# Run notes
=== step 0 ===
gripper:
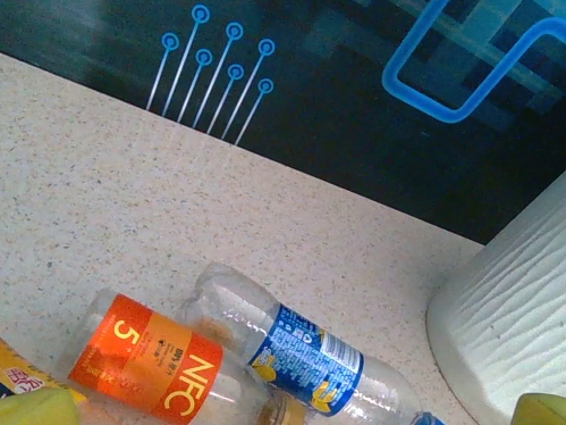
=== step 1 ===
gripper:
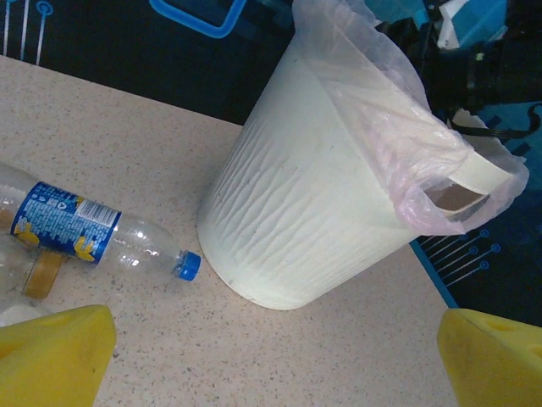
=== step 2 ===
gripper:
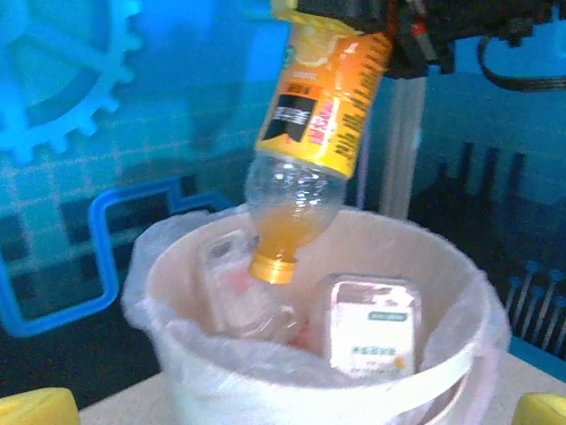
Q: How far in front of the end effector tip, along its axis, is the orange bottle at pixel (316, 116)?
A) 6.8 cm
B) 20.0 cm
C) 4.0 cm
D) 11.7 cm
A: B) 20.0 cm
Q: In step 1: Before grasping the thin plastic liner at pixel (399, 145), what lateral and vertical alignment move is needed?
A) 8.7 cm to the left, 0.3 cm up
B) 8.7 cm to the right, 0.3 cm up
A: B) 8.7 cm to the right, 0.3 cm up
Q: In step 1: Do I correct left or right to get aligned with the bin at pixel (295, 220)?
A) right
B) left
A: A) right
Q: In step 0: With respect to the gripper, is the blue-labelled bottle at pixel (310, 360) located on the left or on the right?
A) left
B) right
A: B) right
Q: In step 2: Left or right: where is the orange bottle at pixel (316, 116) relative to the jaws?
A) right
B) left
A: A) right
